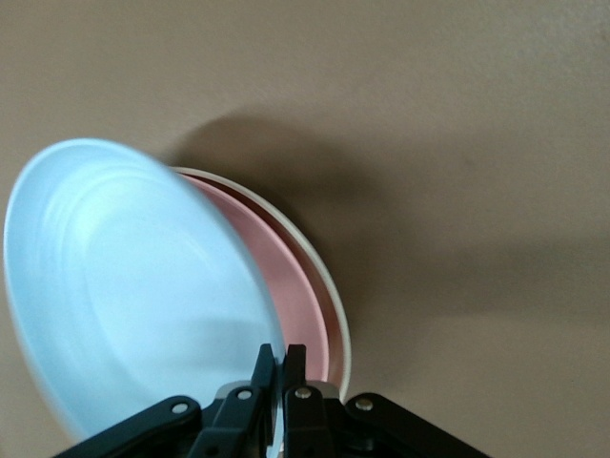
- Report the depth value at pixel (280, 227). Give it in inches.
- 7.7 inches
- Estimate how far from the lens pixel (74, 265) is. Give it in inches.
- 8.3 inches
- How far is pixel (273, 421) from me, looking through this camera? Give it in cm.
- 13.0 centimetres
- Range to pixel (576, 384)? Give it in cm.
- 18.2 centimetres
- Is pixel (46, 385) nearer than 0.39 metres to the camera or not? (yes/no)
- Yes
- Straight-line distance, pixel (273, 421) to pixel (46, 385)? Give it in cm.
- 16.9 centimetres
